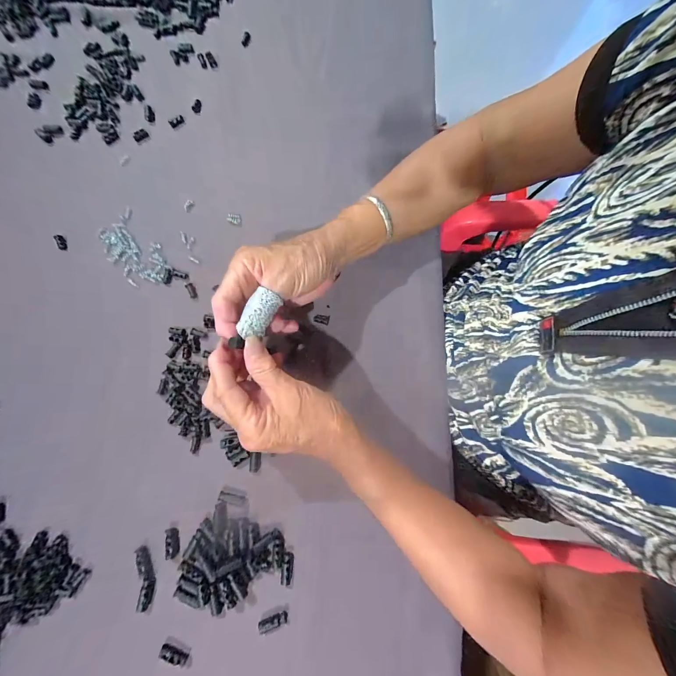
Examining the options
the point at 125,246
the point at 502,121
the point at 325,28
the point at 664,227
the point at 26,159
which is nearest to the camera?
the point at 664,227

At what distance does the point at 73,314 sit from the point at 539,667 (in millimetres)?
808

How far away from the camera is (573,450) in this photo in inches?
7.58

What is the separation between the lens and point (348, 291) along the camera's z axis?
0.32 meters

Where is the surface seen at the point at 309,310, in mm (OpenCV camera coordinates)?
(-32, -30, 327)

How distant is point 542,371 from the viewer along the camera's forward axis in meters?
0.21

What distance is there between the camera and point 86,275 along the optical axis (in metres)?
0.58

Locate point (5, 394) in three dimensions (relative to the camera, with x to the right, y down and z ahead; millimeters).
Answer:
(-587, 99, 523)

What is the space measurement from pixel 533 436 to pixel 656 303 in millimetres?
114

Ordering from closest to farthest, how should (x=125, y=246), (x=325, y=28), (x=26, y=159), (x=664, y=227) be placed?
(x=664, y=227) < (x=125, y=246) < (x=26, y=159) < (x=325, y=28)

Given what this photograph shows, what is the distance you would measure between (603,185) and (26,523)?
806 millimetres

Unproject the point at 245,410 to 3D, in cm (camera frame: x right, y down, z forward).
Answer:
(-6.9, 5.4, 22.1)

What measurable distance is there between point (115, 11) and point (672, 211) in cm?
66.5

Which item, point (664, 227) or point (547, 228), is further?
point (547, 228)

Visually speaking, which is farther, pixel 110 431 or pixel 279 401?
pixel 110 431

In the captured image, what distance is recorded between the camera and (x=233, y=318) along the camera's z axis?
0.789 ft

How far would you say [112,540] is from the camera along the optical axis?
470mm

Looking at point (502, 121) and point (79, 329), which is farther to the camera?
point (79, 329)

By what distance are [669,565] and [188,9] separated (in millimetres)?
736

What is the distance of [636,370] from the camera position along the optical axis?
0.522 feet

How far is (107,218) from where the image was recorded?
53.6 centimetres

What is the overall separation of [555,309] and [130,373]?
0.74 m

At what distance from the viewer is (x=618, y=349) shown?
6.71 inches
